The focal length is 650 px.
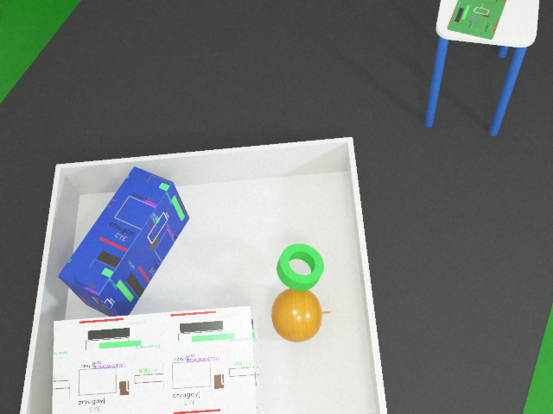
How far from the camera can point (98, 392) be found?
2.328ft

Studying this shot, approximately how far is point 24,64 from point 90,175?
1.352 metres

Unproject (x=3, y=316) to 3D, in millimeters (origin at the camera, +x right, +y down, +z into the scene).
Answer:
(-362, 145, 859)

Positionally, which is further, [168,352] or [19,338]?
[19,338]

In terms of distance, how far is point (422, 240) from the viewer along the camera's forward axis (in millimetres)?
853

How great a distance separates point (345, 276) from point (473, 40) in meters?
0.327

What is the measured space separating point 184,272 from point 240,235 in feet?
0.297

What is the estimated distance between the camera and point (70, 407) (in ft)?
2.323

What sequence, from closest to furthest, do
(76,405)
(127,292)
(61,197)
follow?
(76,405), (127,292), (61,197)

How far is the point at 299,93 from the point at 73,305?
1.475 ft

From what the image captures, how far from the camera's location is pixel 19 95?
1.046 metres

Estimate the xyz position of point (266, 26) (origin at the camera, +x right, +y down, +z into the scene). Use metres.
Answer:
(-0.016, -0.297, 1.067)

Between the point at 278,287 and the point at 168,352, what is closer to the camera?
the point at 168,352

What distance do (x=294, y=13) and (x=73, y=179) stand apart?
1.492 ft

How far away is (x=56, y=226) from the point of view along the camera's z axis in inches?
33.24

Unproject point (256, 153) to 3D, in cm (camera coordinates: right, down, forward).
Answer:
(-2.7, -7.1, 86.5)

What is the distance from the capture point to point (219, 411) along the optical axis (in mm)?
694

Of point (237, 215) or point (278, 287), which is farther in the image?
point (237, 215)

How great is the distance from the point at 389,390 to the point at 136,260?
0.342 metres

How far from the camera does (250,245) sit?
87.1cm

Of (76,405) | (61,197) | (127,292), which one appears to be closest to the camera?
(76,405)

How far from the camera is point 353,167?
83.0 cm

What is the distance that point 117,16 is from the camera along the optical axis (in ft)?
3.646
